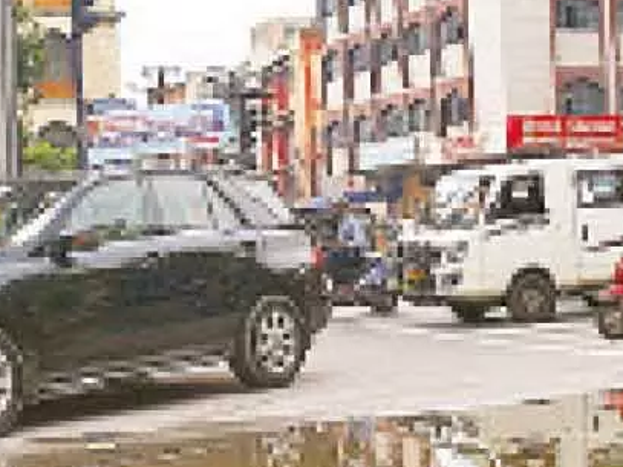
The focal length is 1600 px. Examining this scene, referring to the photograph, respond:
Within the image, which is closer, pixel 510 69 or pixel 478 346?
pixel 478 346

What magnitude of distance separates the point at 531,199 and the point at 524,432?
1139 cm

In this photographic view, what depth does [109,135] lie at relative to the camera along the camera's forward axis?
4247 centimetres

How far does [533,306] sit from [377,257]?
3908 millimetres

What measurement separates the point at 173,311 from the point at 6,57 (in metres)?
5.00

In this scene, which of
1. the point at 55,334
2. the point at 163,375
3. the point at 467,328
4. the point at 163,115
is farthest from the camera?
the point at 163,115

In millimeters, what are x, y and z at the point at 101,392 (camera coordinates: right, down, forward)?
(-1670, 1267, 12700)

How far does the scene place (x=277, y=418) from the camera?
10.4 m

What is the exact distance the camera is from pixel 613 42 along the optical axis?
51.6 meters

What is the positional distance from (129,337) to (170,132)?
31.4 metres

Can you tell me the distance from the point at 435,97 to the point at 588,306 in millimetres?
31876

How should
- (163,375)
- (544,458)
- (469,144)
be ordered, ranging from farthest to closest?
(469,144), (163,375), (544,458)

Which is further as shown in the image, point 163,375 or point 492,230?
point 492,230

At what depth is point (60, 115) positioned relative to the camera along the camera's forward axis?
2312 inches

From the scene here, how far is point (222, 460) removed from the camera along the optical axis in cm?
863

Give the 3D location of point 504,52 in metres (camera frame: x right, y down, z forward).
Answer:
(5.99, -5.62, 49.79)

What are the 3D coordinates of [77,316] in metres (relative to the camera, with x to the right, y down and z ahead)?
(-1.59, 0.56, 10.85)

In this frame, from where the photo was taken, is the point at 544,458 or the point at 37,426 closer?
the point at 544,458

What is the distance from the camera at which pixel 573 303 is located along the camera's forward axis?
77.4ft

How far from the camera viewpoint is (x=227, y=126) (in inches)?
1712

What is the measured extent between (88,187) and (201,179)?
117cm

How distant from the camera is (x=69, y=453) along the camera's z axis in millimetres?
9180

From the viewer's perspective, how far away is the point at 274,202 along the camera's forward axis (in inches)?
508
